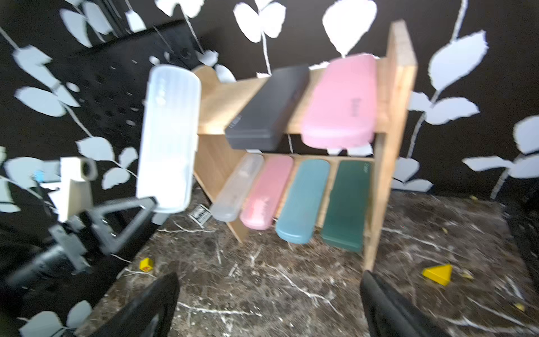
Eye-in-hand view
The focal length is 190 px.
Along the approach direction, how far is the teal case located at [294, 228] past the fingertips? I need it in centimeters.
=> ~22.1 centimeters.
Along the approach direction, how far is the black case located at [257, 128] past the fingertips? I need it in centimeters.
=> ~14.9 centimeters.
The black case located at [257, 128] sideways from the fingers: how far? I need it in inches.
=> 0.5 inches left.
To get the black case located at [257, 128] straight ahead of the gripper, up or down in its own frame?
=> Up.
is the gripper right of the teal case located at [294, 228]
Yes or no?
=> No.
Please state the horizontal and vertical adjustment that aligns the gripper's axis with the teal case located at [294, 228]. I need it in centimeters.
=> 5.2 centimeters right / 16.5 centimeters down.
